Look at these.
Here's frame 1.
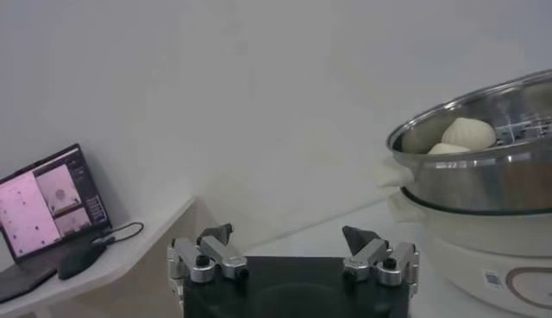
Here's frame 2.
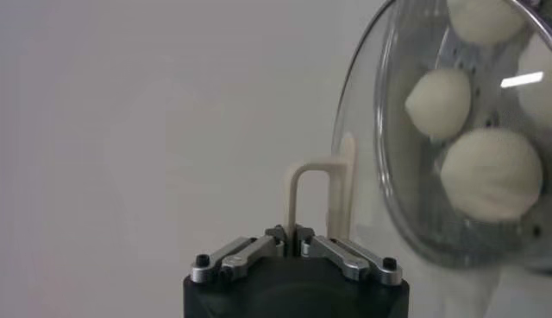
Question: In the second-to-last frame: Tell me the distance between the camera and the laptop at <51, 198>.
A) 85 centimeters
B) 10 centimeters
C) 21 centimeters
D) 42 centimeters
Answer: A

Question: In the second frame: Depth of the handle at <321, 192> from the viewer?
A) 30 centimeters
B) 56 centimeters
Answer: B

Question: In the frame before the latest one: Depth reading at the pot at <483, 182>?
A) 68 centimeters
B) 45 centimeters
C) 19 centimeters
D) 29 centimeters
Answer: D

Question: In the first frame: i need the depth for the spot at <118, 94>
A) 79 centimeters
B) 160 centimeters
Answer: A

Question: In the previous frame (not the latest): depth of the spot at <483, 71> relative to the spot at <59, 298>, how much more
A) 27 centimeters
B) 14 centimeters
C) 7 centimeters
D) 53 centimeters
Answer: B

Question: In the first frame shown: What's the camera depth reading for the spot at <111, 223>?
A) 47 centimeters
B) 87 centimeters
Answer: B

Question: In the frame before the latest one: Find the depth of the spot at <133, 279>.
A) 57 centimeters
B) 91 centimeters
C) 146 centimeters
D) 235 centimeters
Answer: B

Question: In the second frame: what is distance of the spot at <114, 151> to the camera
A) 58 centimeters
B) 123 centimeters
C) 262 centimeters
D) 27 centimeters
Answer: A

